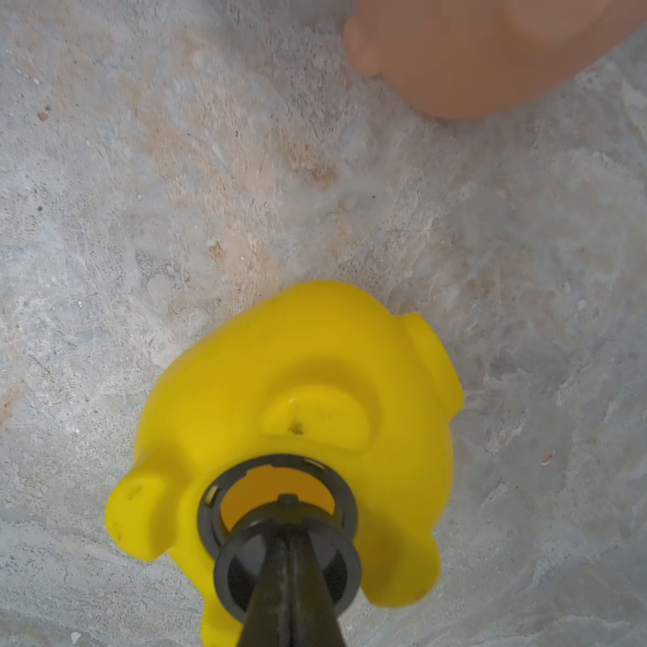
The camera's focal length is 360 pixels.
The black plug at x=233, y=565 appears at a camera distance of 9.2 centimeters.
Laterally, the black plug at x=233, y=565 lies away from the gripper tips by 1.4 centimeters left.
